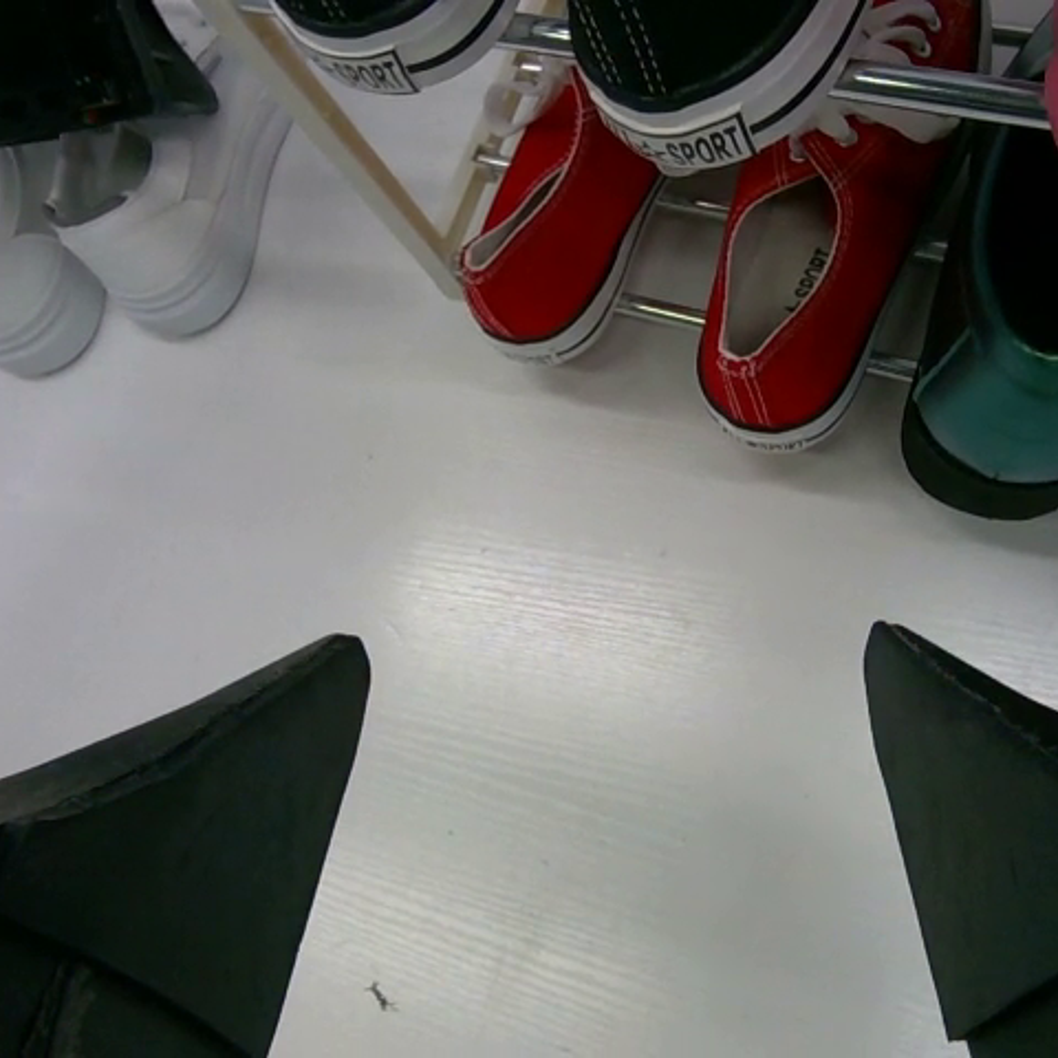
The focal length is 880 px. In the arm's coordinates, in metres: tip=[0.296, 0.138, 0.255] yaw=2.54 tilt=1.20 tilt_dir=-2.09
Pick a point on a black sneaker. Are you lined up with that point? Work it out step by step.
Black sneaker: pixel (382, 45)
Spot straight below the gripper: (746, 749)
Offset right in the picture: about -0.062 m
Offset up in the picture: about 0.155 m
Picture right, in the arm's axes = (cos(yaw), sin(yaw)) = (cos(2.54), sin(2.54)) = (-0.824, 0.566)
Picture up, in the arm's axes = (-sin(yaw), cos(yaw)) = (-0.566, -0.824)
Move = offset right * picture right + offset up * picture up = -0.062 * (-0.824, 0.566) + 0.155 * (-0.566, -0.824) = (-0.037, -0.163) m
Goal = tip + move = (0.296, 0.138) + (-0.037, -0.163) = (0.259, -0.025) m
Distance to move = sqrt((-0.037)^2 + (-0.163)^2) = 0.167 m
Lined up (within 0.02 m)? 0.167 >= 0.02, so no
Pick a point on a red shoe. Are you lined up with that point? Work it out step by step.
Red shoe: pixel (543, 270)
Spot straight below the gripper: (746, 749)
Offset right in the picture: about -0.063 m
Offset up in the picture: about 0.178 m
Picture right, in the arm's axes = (cos(yaw), sin(yaw)) = (cos(2.54), sin(2.54)) = (-0.824, 0.566)
Picture up, in the arm's axes = (-sin(yaw), cos(yaw)) = (-0.566, -0.824)
Move = offset right * picture right + offset up * picture up = -0.063 * (-0.824, 0.566) + 0.178 * (-0.566, -0.824) = (-0.049, -0.182) m
Goal = tip + move = (0.296, 0.138) + (-0.049, -0.182) = (0.247, -0.044) m
Distance to move = sqrt((-0.049)^2 + (-0.182)^2) = 0.188 m
Lined up (within 0.02 m)? 0.188 >= 0.02, so no
